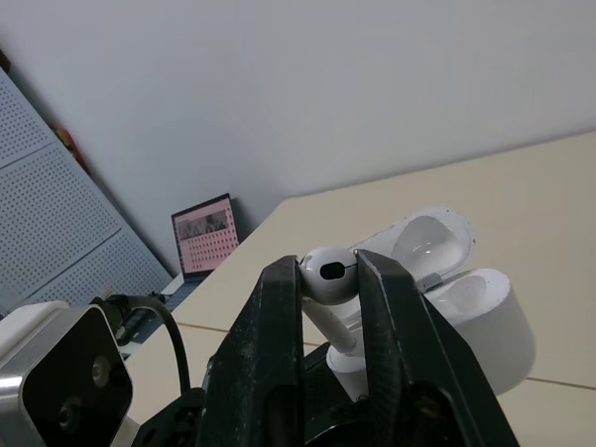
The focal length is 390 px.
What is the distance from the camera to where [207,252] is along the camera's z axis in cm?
104.0

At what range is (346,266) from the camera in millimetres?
97

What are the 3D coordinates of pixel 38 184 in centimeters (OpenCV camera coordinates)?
(-80.0, -11.9, 117.8)

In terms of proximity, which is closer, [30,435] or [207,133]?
[30,435]

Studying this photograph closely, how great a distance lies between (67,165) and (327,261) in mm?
1375

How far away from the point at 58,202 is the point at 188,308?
0.809 metres

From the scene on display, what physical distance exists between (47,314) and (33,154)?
1.306 m

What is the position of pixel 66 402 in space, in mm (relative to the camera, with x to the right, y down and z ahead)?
(-66, 51, 109)

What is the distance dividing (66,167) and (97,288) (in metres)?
0.406

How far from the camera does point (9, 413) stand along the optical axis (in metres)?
0.092

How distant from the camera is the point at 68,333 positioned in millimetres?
116

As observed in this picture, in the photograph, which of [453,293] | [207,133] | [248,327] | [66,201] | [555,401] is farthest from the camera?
[66,201]

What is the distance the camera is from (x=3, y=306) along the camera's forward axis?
1.102 meters

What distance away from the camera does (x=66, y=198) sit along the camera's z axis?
1223 mm

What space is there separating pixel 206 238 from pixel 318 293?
97.1cm

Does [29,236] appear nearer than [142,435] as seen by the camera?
No

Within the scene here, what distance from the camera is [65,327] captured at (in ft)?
0.384

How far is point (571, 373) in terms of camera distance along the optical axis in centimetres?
26.1

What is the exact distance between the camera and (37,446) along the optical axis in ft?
0.313

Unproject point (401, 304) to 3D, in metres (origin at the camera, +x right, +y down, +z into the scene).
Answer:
(0.019, 0.015, 0.072)

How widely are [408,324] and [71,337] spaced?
10.2cm

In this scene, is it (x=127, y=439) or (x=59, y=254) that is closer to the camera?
(x=127, y=439)

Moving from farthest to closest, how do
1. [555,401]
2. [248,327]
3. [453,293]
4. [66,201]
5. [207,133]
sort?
[66,201] → [207,133] → [555,401] → [453,293] → [248,327]
